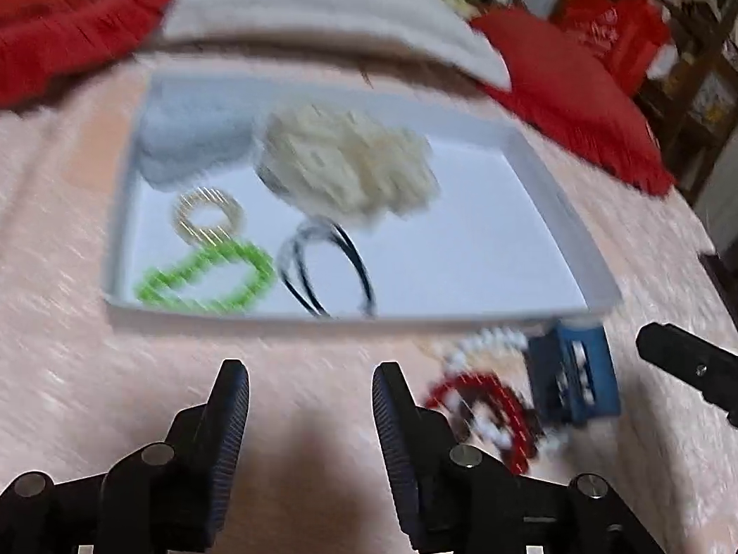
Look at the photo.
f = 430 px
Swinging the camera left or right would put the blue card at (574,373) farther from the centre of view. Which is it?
Left
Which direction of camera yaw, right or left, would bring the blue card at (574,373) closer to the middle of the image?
Right
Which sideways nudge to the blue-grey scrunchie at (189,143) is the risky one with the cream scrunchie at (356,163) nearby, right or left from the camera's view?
Right
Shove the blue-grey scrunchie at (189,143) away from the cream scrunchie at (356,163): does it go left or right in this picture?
Left
